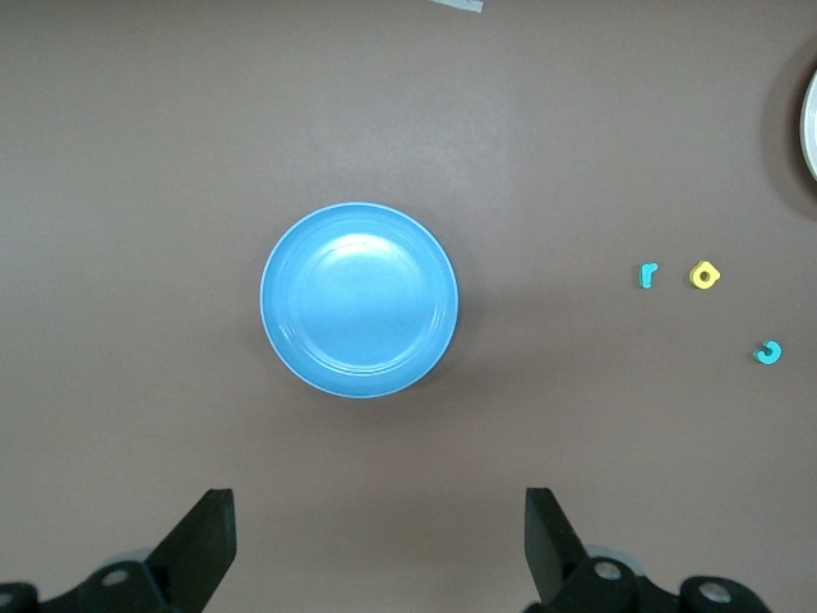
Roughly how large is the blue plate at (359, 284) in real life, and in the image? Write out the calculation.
Physical size ≈ 19.9 cm
Opposite edges: (289, 230), (429, 370)
Size in pixels = sqrt((429 - 289)^2 + (370 - 230)^2) = 198 px
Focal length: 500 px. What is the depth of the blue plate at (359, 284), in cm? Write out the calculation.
Depth = focal length * physical size / size in pixels = 500 * 19.9 / 198 = 50.3 cm
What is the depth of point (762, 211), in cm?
50.5
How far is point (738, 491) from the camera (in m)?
0.56
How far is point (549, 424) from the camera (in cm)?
54.5
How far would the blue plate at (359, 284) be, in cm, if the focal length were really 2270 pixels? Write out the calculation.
Depth = focal length * physical size / size in pixels = 2270 * 19.9 / 198 = 228.1 cm
